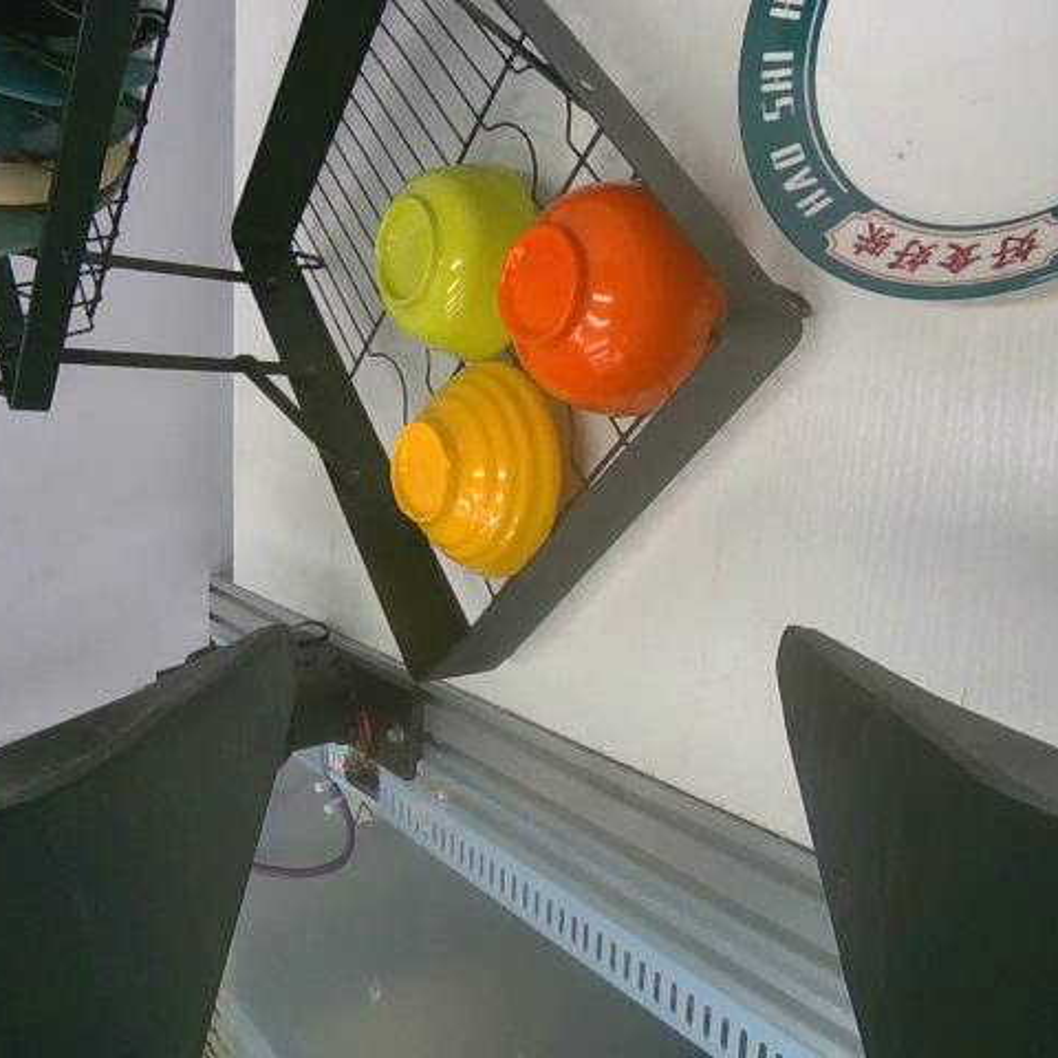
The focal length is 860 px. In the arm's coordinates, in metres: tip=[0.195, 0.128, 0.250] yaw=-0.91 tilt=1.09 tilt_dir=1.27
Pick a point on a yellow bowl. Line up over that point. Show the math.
Yellow bowl: at (450, 230)
Spot straight below the gripper: (1029, 556)
Offset right in the picture ≈ -0.260 m
Offset up in the picture ≈ 0.158 m
Picture right, in the arm's axes = (cos(yaw), sin(yaw)) = (cos(-0.91), sin(-0.91)) = (0.614, -0.790)
Picture up, in the arm's axes = (-sin(yaw), cos(yaw)) = (0.790, 0.614)
Move = offset right × picture right + offset up × picture up = -0.260 × (0.614, -0.790) + 0.158 × (0.790, 0.614) = (-0.035, 0.302) m
Target = tip + move = (0.195, 0.128) + (-0.035, 0.302) = (0.160, 0.430) m
Length of the move = √((-0.035)² + 0.302²) = 0.304 m
Lined up already (within 0.02 m)? 0.304 ≥ 0.02, so no
